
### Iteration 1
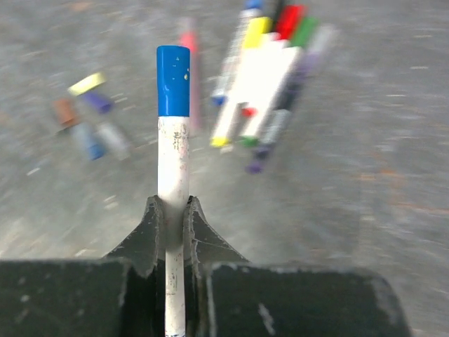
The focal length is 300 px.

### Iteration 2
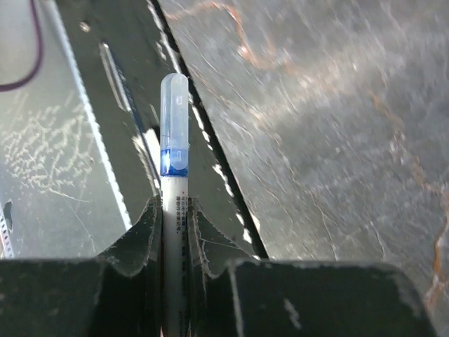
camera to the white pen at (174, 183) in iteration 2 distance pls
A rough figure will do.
The picture puts the white pen at (174, 183) in iteration 2 at a depth of 12 cm.
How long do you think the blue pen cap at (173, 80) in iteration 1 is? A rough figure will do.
From one end to the other, the blue pen cap at (173, 80) in iteration 1 is roughly 3 cm.
